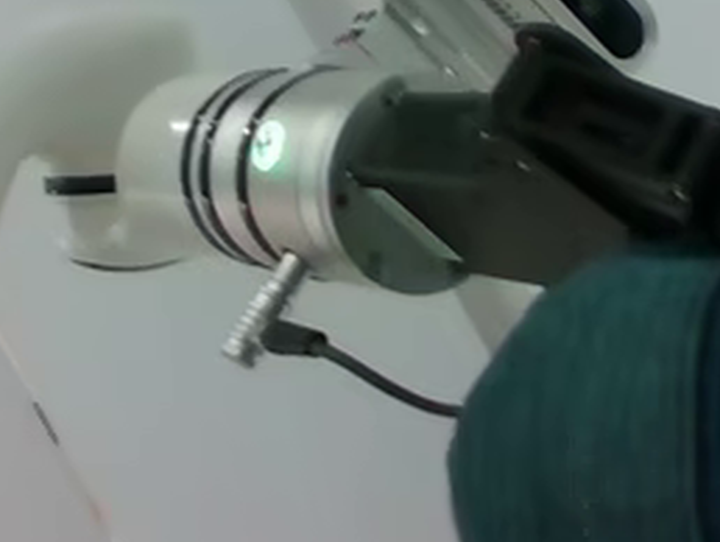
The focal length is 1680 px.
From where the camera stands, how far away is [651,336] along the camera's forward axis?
0.252 m

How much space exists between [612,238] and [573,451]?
0.096m

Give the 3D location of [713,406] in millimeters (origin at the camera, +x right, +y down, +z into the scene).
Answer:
(49, 19, 237)

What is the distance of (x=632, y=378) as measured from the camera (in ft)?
0.818

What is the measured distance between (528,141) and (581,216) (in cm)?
2.1

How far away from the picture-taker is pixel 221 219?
45.3cm

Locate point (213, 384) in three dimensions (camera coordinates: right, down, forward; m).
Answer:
(-0.120, 0.093, 1.394)

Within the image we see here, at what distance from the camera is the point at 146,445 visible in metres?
1.394

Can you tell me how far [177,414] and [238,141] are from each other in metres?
0.972

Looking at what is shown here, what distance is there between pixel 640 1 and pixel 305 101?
0.344 feet

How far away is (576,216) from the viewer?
34.3cm

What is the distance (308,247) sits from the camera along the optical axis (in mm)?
426

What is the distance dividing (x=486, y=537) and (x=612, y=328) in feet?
0.125

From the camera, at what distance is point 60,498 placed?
1.392 meters

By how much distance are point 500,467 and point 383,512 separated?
1139mm

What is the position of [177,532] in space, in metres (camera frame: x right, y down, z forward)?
(-0.148, 0.212, 1.392)

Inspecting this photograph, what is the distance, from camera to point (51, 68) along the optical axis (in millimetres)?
499

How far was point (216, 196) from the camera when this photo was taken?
0.451m
